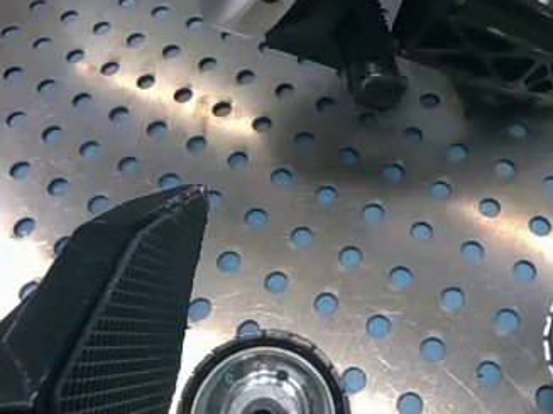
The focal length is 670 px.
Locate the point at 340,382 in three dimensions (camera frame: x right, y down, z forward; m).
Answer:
(0.016, 0.042, 0.168)

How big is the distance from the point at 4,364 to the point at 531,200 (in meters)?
0.179

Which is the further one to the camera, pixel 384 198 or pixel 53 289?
pixel 384 198

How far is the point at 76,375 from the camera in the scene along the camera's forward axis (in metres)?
0.068

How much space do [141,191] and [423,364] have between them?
107 mm

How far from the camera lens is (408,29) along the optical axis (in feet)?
0.619

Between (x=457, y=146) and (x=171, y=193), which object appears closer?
(x=171, y=193)

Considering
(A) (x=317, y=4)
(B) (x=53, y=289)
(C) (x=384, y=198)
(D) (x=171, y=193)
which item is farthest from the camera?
(C) (x=384, y=198)

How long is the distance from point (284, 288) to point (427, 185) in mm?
57

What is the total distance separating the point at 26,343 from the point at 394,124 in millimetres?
180

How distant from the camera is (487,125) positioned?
0.226 meters

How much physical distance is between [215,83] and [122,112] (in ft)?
0.117

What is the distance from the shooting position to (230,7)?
16.6 centimetres

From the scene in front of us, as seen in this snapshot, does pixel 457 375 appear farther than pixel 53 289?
Yes

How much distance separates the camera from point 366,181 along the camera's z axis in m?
0.222

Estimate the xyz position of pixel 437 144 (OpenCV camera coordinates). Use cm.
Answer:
(5.5, -2.1, 22.4)

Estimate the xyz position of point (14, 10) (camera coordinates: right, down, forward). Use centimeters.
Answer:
(-10.2, -7.7, 26.6)

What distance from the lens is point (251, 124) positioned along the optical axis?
0.239m

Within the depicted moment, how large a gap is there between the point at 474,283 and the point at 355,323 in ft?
0.123

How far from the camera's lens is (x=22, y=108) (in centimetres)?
25.2

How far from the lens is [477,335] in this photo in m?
0.191

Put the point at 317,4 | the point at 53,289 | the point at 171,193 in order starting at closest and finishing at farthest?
the point at 53,289, the point at 171,193, the point at 317,4

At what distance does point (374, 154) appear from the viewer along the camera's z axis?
0.741ft
